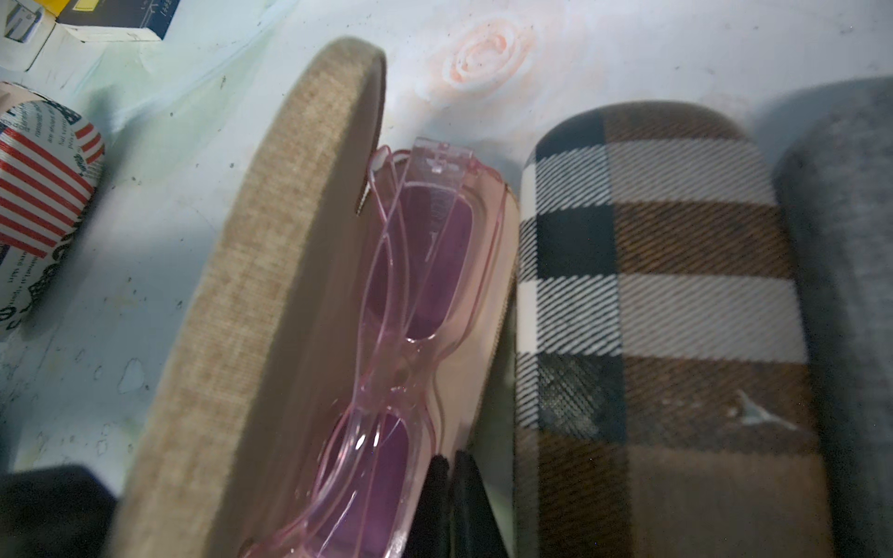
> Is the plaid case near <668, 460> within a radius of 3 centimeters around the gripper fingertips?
No
